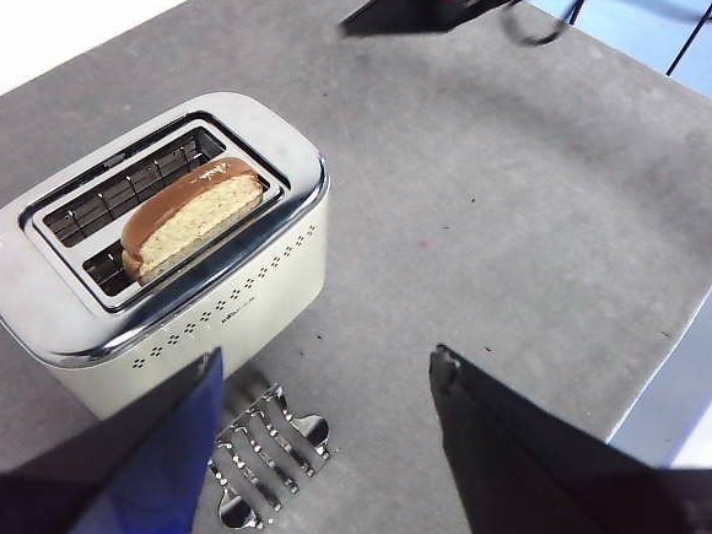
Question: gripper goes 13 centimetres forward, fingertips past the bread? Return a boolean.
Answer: False

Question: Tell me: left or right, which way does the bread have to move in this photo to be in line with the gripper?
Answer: Right.

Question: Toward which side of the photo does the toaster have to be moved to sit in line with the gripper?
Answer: Right.

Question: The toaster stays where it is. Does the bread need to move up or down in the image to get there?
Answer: Down.

